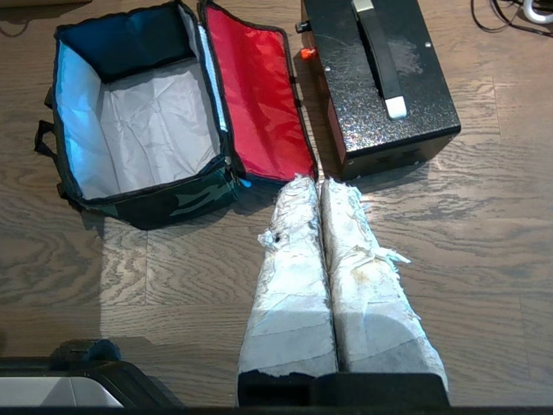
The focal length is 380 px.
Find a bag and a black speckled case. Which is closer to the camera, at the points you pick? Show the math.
Bag: at (177, 126), depth ≈ 65.4 cm
Black speckled case: at (381, 143), depth ≈ 49.3 cm
Depths: 49.3 < 65.4
Answer: black speckled case
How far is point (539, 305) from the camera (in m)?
0.577
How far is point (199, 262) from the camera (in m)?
0.615
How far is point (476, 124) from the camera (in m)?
0.631
